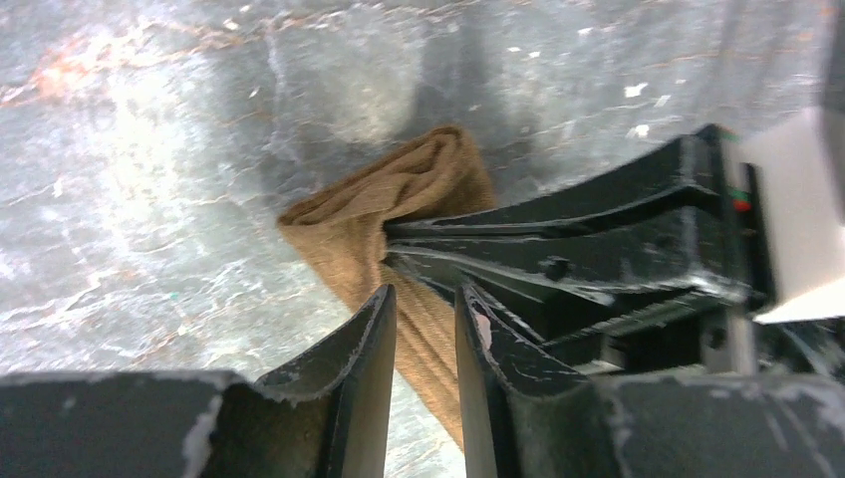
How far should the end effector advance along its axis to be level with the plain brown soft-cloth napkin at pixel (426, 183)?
4.4 centimetres

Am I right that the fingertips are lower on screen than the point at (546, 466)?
no

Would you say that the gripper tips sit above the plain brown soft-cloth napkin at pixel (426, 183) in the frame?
no

